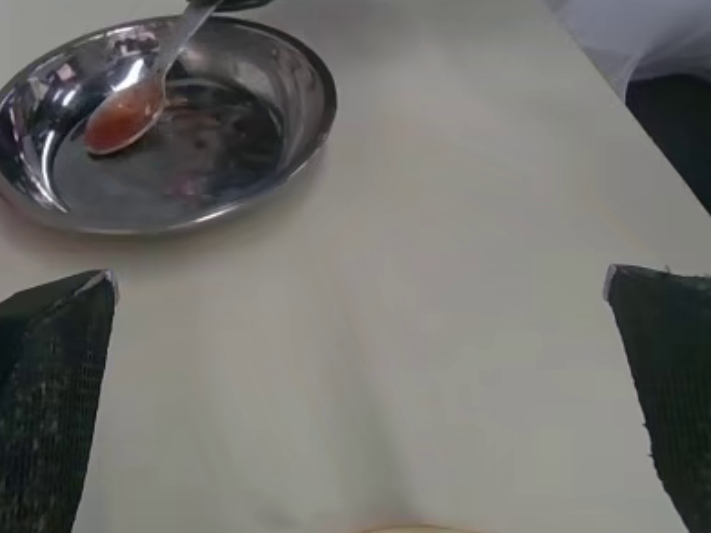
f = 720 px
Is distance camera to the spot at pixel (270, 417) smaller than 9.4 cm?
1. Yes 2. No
2.
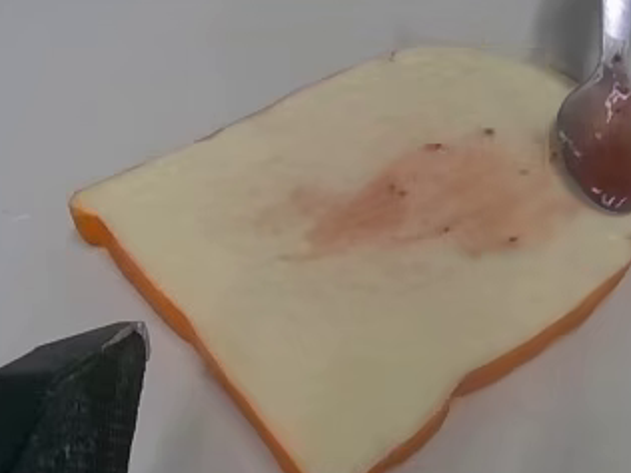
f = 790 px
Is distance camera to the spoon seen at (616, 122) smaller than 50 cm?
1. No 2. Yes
2.
